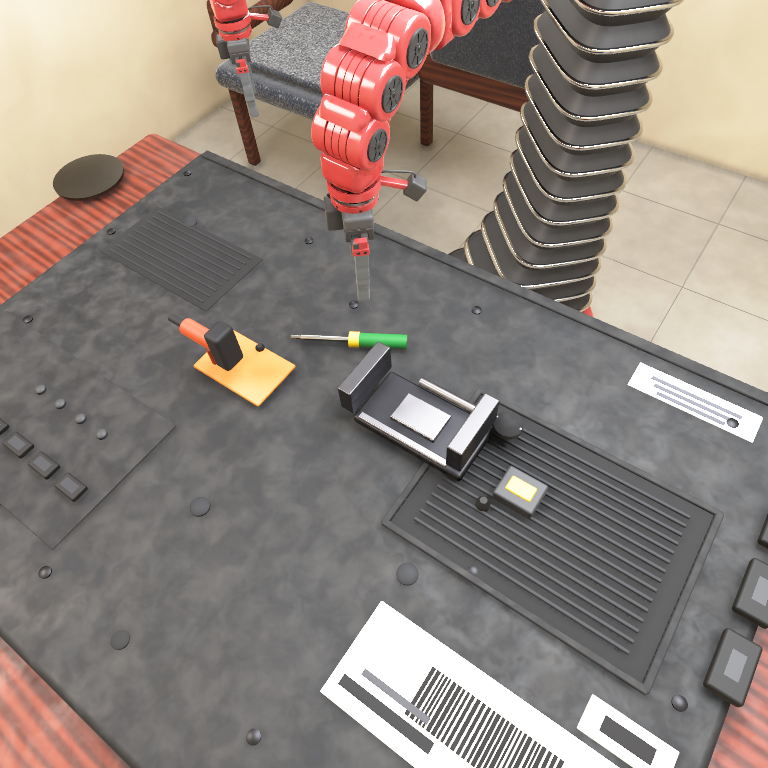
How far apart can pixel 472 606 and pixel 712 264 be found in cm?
194.4

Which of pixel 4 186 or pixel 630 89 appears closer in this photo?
pixel 630 89

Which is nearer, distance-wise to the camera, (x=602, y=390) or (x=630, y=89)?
(x=602, y=390)

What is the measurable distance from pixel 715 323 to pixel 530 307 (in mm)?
1262

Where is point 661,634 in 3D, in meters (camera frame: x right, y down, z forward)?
(0.395, 0.356, 0.875)

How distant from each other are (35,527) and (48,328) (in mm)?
453

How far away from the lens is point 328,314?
1.259 meters

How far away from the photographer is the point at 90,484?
3.490 ft

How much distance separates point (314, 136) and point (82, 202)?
1087 millimetres

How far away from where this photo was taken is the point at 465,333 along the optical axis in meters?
1.211

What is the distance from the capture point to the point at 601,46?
121.5cm

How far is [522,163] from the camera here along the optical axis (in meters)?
1.676

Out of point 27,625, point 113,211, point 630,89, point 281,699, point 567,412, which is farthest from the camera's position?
point 113,211

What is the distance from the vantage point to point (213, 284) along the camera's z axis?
4.332ft

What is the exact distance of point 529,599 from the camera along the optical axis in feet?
2.994

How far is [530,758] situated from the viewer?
31.51 inches

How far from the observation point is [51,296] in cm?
133.3

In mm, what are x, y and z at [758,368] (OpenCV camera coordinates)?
(1241, -51, 2040)

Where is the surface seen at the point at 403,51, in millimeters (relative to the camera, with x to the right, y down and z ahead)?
(21, -363, 671)

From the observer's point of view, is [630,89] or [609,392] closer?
[609,392]

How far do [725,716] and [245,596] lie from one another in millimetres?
690

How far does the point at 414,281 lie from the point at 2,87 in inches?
76.31

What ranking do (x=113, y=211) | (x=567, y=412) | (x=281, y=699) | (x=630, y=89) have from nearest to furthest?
(x=281, y=699) < (x=567, y=412) < (x=630, y=89) < (x=113, y=211)
